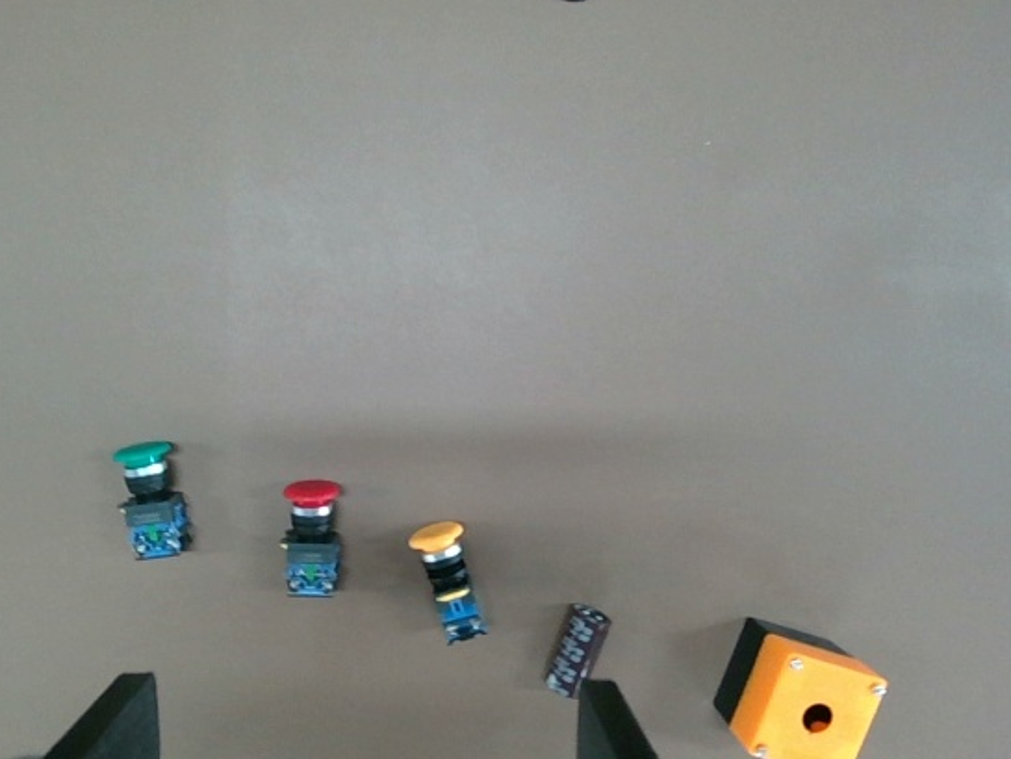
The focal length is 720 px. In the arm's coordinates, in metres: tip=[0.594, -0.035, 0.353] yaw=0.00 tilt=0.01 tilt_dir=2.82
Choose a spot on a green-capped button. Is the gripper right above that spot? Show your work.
Green-capped button: pixel (140, 455)
Going straight down, the gripper lands at: (405, 462)
Offset right in the image: about -0.179 m
Offset up in the image: about 0.011 m
Image right, in the arm's axes = (cos(yaw), sin(yaw)) = (cos(0.00), sin(0.00)) = (1.000, 0.000)
Image up, in the arm's axes = (-sin(yaw), cos(yaw)) = (0.000, 1.000)
Move = offset right * image right + offset up * image up = -0.179 * (1.000, 0.000) + 0.011 * (0.000, 1.000) = (-0.179, 0.011) m
New position = tip + move = (0.594, -0.035) + (-0.179, 0.011) = (0.415, -0.024) m
Distance to move = sqrt((-0.179)^2 + 0.011^2) = 0.179 m
Lined up (within 0.02 m)? 0.179 >= 0.02, so no
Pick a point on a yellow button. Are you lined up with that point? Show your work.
Yellow button: pixel (440, 535)
Going straight down, the gripper lands at: (405, 462)
Offset right in the image: about 0.024 m
Offset up in the image: about -0.048 m
Image right, in the arm's axes = (cos(yaw), sin(yaw)) = (cos(0.00), sin(0.00)) = (1.000, 0.000)
Image up, in the arm's axes = (-sin(yaw), cos(yaw)) = (0.000, 1.000)
Move = offset right * image right + offset up * image up = 0.024 * (1.000, 0.000) + (-0.048) * (0.000, 1.000) = (0.024, -0.048) m
New position = tip + move = (0.594, -0.035) + (0.024, -0.048) = (0.618, -0.083) m
Distance to move = sqrt(0.024^2 + (-0.048)^2) = 0.054 m
Lined up (within 0.02 m)? 0.054 >= 0.02, so no
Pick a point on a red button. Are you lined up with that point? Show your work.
Red button: pixel (312, 492)
Going straight down, the gripper lands at: (405, 462)
Offset right in the image: about -0.064 m
Offset up in the image: about -0.017 m
Image right, in the arm's axes = (cos(yaw), sin(yaw)) = (cos(0.00), sin(0.00)) = (1.000, 0.000)
Image up, in the arm's axes = (-sin(yaw), cos(yaw)) = (0.000, 1.000)
Move = offset right * image right + offset up * image up = -0.064 * (1.000, 0.000) + (-0.017) * (0.000, 1.000) = (-0.064, -0.017) m
New position = tip + move = (0.594, -0.035) + (-0.064, -0.017) = (0.530, -0.052) m
Distance to move = sqrt((-0.064)^2 + (-0.017)^2) = 0.066 m
Lined up (within 0.02 m)? 0.066 >= 0.02, so no
